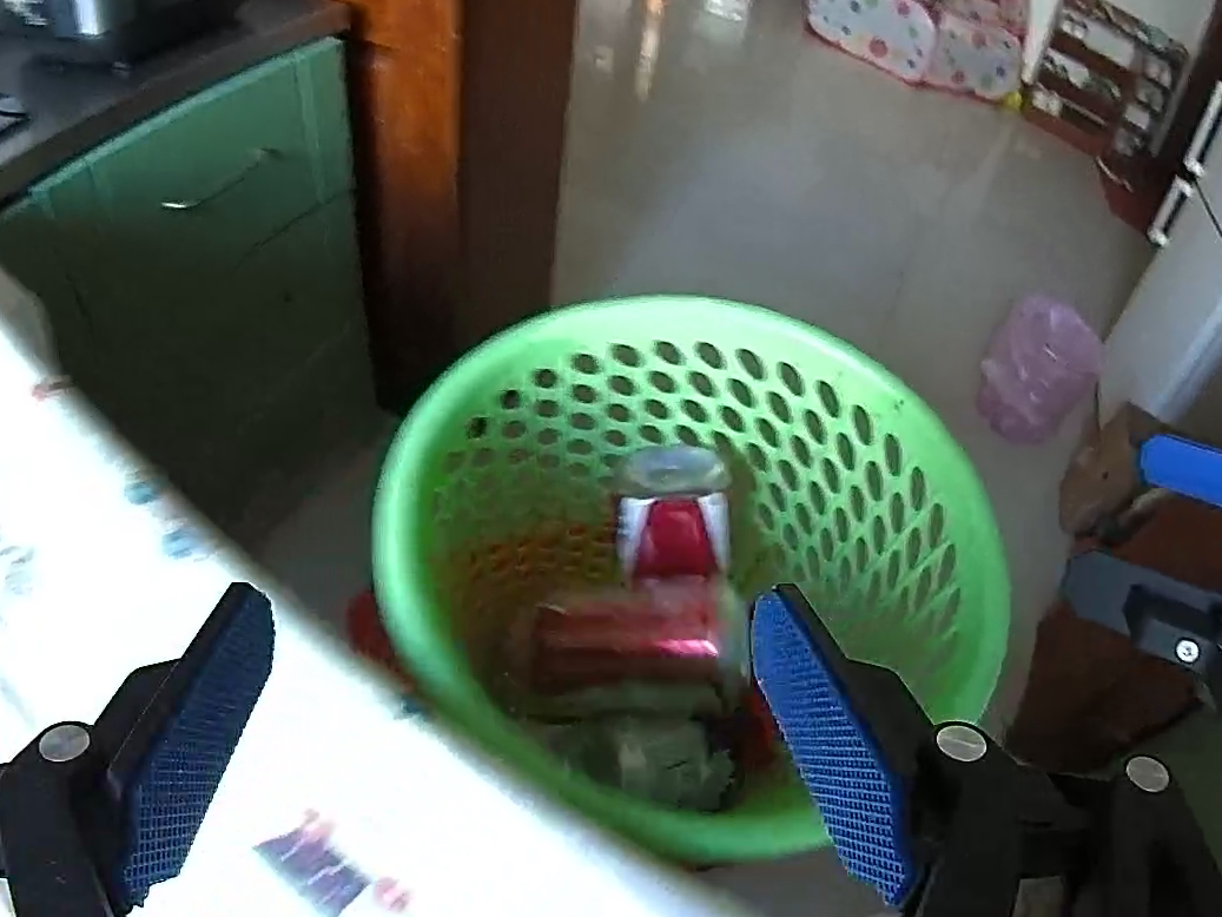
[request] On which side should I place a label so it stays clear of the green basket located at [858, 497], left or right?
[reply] Left.
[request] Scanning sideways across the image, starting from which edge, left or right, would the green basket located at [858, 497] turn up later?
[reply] Left.
